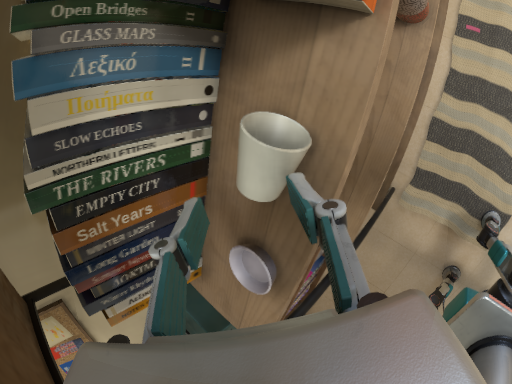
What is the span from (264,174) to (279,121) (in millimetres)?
57

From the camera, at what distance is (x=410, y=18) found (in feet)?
1.03

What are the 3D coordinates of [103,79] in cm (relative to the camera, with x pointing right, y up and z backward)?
(-12.7, 9.4, -16.3)

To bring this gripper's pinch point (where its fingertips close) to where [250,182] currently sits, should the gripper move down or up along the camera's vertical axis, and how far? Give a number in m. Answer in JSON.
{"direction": "up", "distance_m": 0.021}

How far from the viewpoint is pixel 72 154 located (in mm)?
173

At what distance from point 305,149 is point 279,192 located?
52 millimetres

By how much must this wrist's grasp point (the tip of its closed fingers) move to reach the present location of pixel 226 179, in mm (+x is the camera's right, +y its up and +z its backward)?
(-30, 28, -128)

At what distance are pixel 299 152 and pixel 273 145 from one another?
2.20 inches

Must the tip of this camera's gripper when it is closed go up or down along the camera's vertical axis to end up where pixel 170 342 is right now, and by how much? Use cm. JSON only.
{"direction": "down", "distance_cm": 2.7}

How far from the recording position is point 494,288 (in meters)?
0.41

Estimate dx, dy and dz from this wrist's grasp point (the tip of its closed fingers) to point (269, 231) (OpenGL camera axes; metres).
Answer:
(0.022, -0.032, -0.105)

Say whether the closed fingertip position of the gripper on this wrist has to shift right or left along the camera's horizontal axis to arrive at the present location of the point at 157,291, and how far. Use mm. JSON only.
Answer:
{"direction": "left", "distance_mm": 36}

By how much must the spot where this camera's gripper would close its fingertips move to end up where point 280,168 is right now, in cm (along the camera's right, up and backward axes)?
(2.5, 3.1, -1.5)

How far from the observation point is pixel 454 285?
0.87 m

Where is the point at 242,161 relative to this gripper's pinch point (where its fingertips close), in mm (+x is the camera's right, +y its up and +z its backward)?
(-4, 38, -26)

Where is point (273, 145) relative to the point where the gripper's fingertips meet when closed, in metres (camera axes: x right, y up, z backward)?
(0.023, 0.057, -0.058)

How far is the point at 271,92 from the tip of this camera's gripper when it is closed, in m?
0.12

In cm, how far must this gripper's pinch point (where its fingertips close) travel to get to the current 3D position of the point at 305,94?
11.0

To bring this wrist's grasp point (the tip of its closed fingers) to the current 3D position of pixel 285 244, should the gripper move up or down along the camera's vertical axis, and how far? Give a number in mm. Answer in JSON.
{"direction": "down", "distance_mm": 45}

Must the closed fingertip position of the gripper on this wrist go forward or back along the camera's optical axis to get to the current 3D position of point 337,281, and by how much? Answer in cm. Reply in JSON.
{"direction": "back", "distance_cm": 9.3}
